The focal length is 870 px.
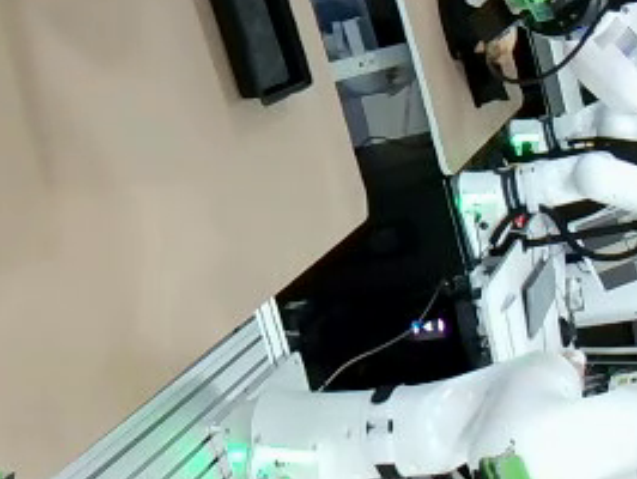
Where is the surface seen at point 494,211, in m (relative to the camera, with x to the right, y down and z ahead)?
(0.431, -0.067, 2.097)

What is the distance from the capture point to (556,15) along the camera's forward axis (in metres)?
0.661

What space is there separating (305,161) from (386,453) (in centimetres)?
36.1

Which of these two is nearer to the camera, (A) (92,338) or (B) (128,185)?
(A) (92,338)

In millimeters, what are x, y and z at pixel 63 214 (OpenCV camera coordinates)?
(-188, -19, 622)

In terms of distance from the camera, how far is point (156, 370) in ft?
2.274

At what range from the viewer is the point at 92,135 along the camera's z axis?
66.8 centimetres

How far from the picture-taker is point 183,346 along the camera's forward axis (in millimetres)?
731

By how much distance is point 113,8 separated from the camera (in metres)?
0.719

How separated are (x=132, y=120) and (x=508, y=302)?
65.37 inches

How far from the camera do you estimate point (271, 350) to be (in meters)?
1.158

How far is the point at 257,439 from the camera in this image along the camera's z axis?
103.7 centimetres

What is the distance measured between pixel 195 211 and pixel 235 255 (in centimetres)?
7.3

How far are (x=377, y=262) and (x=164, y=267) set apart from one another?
175.4 centimetres

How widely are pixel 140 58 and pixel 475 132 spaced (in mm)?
1633

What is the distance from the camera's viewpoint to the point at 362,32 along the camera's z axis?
2.322m

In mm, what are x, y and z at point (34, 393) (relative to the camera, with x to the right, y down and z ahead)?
(-192, 105, 563)

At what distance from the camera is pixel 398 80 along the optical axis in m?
2.606

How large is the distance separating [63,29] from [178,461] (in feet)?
1.664
